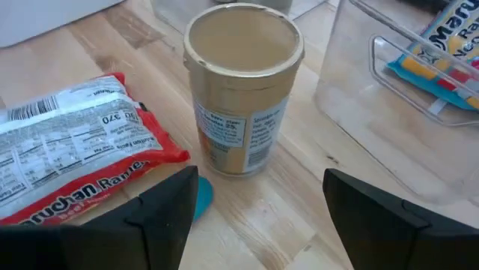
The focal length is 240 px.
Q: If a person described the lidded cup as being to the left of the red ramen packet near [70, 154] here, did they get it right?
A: no
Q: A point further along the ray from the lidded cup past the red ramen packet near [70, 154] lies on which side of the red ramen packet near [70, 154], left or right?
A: left
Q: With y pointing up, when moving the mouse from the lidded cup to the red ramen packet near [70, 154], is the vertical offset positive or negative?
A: negative
